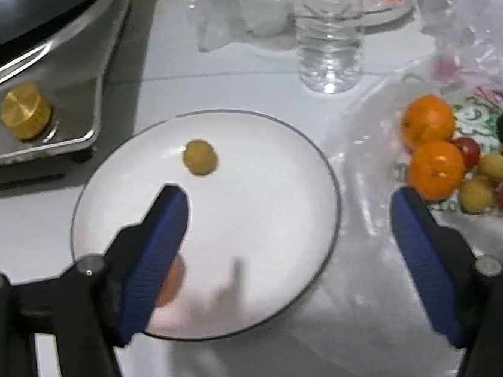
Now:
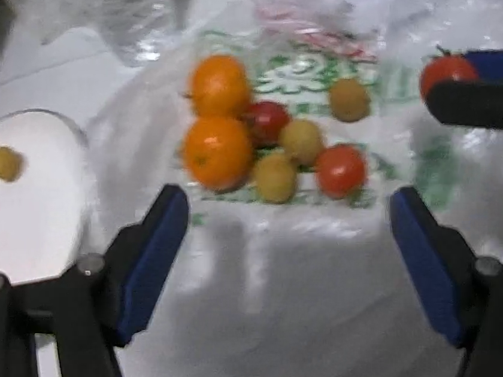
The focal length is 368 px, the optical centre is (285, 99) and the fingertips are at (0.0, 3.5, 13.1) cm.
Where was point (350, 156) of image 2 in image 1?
out of view
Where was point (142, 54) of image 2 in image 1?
[327, 81]
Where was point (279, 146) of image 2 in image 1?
[472, 172]
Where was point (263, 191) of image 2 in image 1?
[469, 203]
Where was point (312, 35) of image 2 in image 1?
[484, 91]
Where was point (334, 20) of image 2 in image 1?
out of view
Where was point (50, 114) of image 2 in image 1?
[264, 118]
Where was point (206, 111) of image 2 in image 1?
[428, 137]
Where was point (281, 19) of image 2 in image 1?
[468, 75]
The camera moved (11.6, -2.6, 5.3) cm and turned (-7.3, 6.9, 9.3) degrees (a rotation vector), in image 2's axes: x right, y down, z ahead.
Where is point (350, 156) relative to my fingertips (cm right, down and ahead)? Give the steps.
Same point in image 1: out of view, so can't triangulate
Depth ≈ 18.3 cm
Right of the camera = (x − centre x) × depth ÷ focal length = (350 − 285) × 18.3 ÷ 368 = 3.2 cm
Down from the camera = (y − centre y) × depth ÷ focal length = (156 − 99) × 18.3 ÷ 368 = 2.8 cm
Offset = (right, down, depth) − fingertips = (3.2, 2.8, 18.3) − (0.0, 3.5, 13.1) = (3.2, -0.7, 5.2) cm
Between the fingers? no
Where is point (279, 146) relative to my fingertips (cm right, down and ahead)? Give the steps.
Same point in image 1: (472, 172)
Lens distortion: too large to triangulate
Depth ≈ 21.0 cm
Right of the camera = (x − centre x) × depth ÷ focal length = (279 − 285) × 21.0 ÷ 368 = -0.3 cm
Down from the camera = (y − centre y) × depth ÷ focal length = (146 − 99) × 21.0 ÷ 368 = 2.7 cm
Offset = (right, down, depth) − fingertips = (-0.3, 2.7, 21.0) − (0.0, 3.5, 13.1) = (-0.3, -0.8, 7.9) cm
Between the fingers? no
